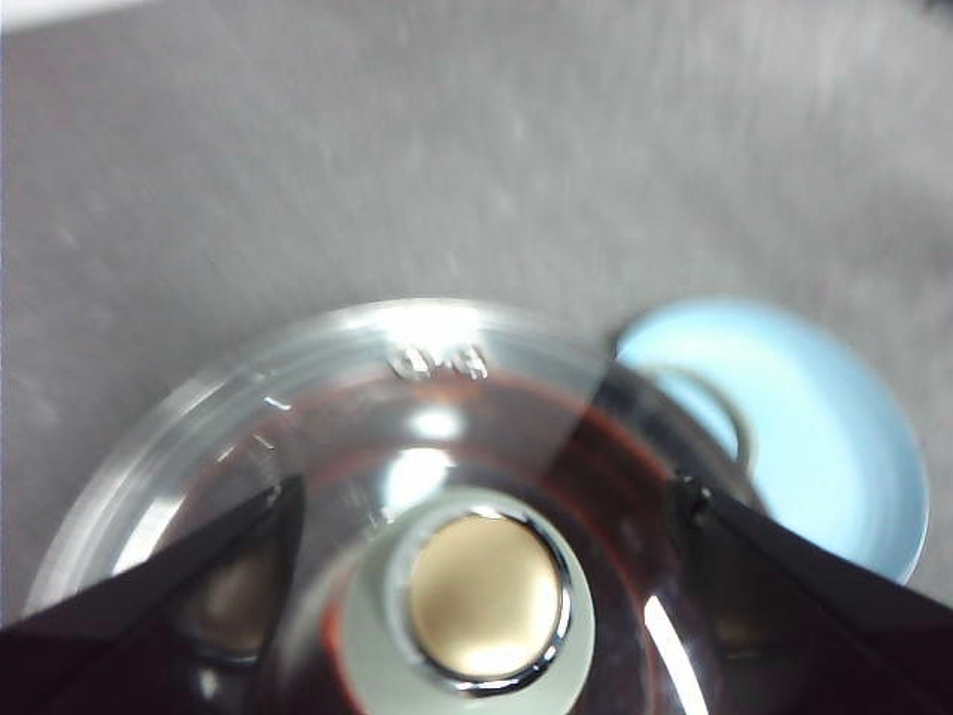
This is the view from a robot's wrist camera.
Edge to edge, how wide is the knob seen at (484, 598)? about 1.4 in
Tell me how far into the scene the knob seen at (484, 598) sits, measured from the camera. about 6.3 in
